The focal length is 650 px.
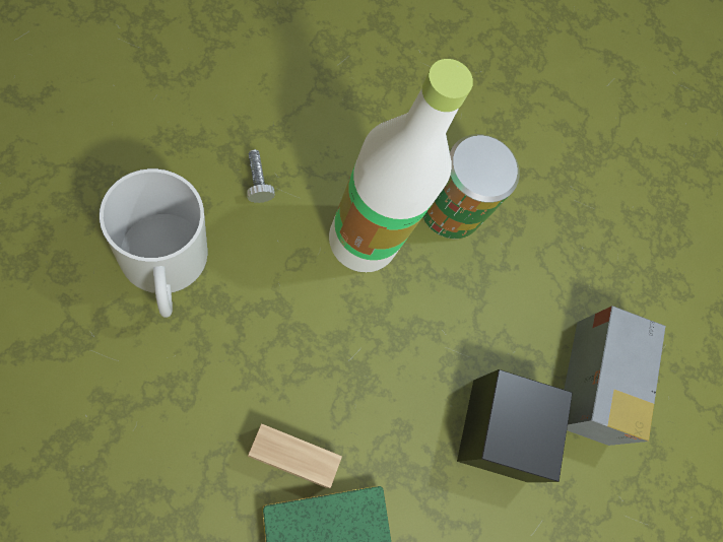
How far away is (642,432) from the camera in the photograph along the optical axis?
2.041ft

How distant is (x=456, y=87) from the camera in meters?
0.426

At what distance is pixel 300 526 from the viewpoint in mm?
586

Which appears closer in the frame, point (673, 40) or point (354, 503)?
point (354, 503)

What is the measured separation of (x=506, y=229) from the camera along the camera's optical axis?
74.5cm

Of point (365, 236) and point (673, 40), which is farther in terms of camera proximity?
point (673, 40)

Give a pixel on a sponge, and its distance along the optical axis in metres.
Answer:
(330, 532), 0.589 metres

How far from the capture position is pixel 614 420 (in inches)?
24.44

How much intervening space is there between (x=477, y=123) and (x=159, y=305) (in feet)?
1.416

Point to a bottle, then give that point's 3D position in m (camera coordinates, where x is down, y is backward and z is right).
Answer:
(399, 173), at (-0.076, -0.503, 0.029)

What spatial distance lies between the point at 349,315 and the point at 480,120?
0.295m

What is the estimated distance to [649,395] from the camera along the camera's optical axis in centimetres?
63.6

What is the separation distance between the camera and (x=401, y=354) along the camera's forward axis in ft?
2.220

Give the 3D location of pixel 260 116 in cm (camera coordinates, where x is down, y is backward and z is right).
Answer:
(-17.3, -73.0, -11.3)

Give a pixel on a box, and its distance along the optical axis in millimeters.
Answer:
(516, 427), 603 millimeters

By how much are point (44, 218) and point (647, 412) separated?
0.620m

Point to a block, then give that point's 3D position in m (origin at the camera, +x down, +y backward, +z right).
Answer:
(294, 456), at (0.168, -0.597, -0.060)

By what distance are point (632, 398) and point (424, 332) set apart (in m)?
0.211

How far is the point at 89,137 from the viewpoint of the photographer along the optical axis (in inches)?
26.97

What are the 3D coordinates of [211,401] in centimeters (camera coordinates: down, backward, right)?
(12.5, -62.7, -14.3)
